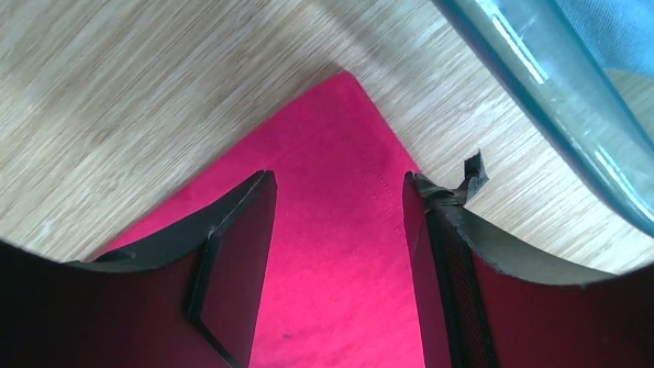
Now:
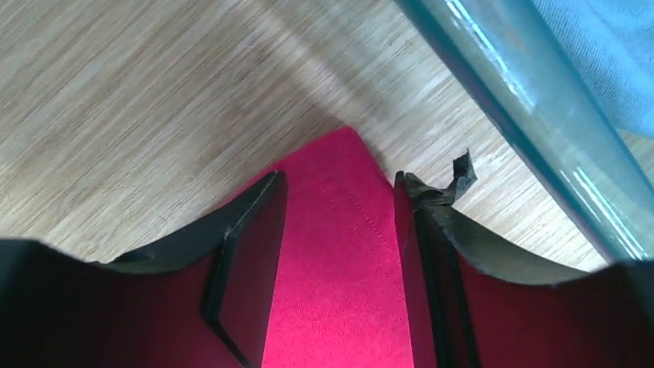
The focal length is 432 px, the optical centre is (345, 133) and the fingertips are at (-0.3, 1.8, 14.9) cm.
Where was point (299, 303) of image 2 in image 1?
[306, 245]
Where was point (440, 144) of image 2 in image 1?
[442, 89]
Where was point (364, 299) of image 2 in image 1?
[369, 243]
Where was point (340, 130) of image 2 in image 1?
[342, 75]
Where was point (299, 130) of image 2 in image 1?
[303, 72]
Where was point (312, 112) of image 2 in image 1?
[315, 56]
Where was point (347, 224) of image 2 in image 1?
[351, 170]
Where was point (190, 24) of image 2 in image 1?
out of view
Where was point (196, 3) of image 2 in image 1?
out of view
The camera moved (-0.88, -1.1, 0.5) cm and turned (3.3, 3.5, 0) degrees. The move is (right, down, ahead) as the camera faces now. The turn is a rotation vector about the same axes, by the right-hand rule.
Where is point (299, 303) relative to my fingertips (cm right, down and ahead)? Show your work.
In image 1: (306, 245)
Lens distortion: small
With the camera's turn undone = (306, 245) rotated by (-3.3, -3.5, 0) degrees = (278, 273)
Disparity in y = 273 - 303 = -30 px
Pixels from centre = 273 - 133 = 140 px
Depth = (focal length * move down - pixels from centre * move ahead) / disparity = (432 * (-1.1) - 140 * 0.5) / (-30) = (-475.2 - 70) / (-30) = -545.2 / (-30) = 18.2 cm
Right of the camera = (x - centre x) * depth / focal length = (299 - 345) * 18.2 / 432 = -1.9 cm
Down from the camera = (y - centre y) * depth / focal length = (303 - 133) * 18.2 / 432 = 7.2 cm
From the fingertips = (right, down, depth) - fingertips = (-1.9, 7.2, 18.2) - (-0.3, 1.8, 14.9) = (-1.6, 5.4, 3.3) cm
Would closing now pinch that exact spot? no
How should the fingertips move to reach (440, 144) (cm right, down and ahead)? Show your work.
In image 1: (442, 89)
Lens distortion: small
With the camera's turn undone = (442, 89) rotated by (-3.3, -3.5, 0) degrees = (414, 114)
Disparity in y = 114 - 144 = -30 px
Pixels from centre = 114 - 133 = -19 px
Depth = (focal length * move down - pixels from centre * move ahead) / disparity = (432 * (-1.1) - (-19) * 0.5) / (-30) = (-475.2 - (-9.5)) / (-30) = -465.7 / (-30) = 15.5 cm
Right of the camera = (x - centre x) * depth / focal length = (440 - 345) * 15.5 / 432 = 3.4 cm
Down from the camera = (y - centre y) * depth / focal length = (144 - 133) * 15.5 / 432 = 0.4 cm
From the fingertips = (right, down, depth) - fingertips = (3.4, 0.4, 15.5) - (-0.3, 1.8, 14.9) = (3.7, -1.4, 0.6) cm
Would closing now pinch that exact spot? maybe
